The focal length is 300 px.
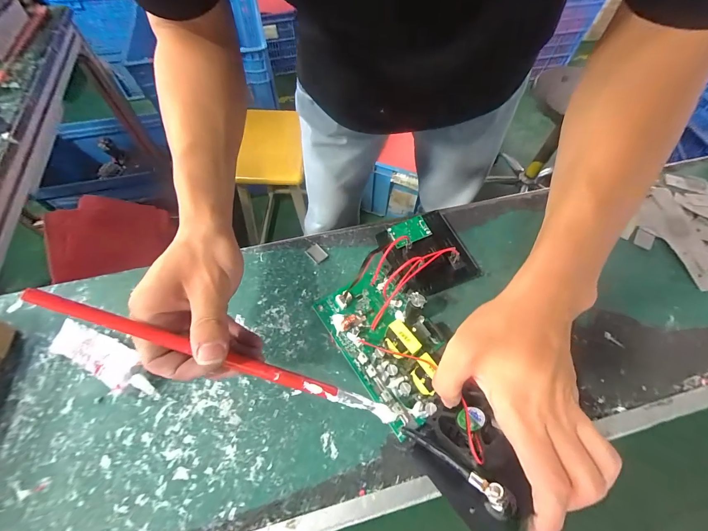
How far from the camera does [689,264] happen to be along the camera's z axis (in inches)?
13.99

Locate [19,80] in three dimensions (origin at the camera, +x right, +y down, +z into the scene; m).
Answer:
(-0.551, -0.305, 0.494)

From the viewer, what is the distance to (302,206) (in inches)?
37.09

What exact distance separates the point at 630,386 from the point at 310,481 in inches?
12.22

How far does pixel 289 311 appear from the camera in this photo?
0.33 metres

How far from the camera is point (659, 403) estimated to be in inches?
11.20

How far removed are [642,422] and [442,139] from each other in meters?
0.47

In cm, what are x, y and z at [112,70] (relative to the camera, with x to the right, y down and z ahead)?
(-58.9, -47.6, 73.4)

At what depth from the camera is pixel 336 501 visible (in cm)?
24.5

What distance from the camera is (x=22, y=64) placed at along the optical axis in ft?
1.68

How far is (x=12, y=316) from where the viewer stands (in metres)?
0.33

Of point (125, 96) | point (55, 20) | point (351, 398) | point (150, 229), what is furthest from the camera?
point (150, 229)

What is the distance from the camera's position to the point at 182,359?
21.0 centimetres

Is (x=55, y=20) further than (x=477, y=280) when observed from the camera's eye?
Yes

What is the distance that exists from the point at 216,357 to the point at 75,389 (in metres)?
0.21

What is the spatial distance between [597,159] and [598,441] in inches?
7.66

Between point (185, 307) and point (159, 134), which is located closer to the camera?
point (185, 307)

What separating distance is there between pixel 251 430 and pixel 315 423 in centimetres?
5.7

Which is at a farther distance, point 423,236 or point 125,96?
point 125,96

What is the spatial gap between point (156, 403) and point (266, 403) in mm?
103

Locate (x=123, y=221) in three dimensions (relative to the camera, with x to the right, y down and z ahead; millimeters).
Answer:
(-805, -155, 1049)

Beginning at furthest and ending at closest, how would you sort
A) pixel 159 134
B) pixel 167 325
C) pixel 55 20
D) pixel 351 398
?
pixel 159 134
pixel 55 20
pixel 351 398
pixel 167 325

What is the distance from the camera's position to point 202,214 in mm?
245
